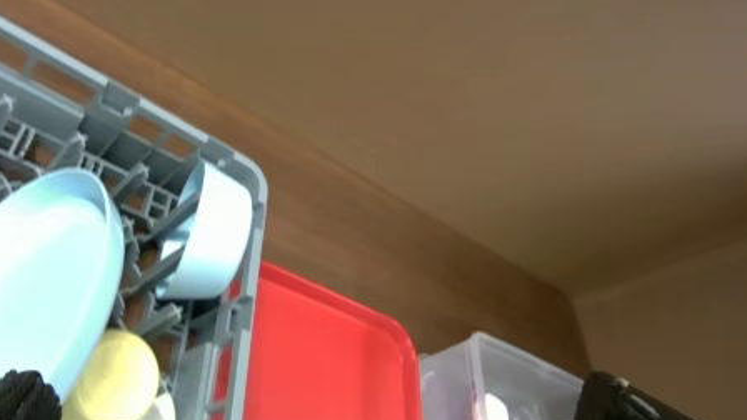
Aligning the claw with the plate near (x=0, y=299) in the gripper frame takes 7 in left and 5 in down.
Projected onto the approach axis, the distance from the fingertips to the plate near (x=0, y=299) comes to 7 in.
